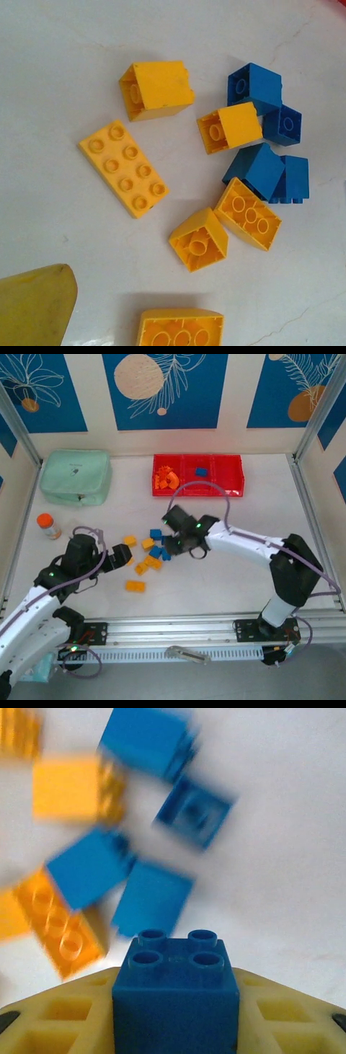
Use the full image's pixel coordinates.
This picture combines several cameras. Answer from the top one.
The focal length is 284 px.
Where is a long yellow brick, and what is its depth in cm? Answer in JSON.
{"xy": [123, 168], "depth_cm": 19.2}
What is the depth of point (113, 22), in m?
0.208
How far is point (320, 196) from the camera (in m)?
0.325
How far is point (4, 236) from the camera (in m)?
0.159
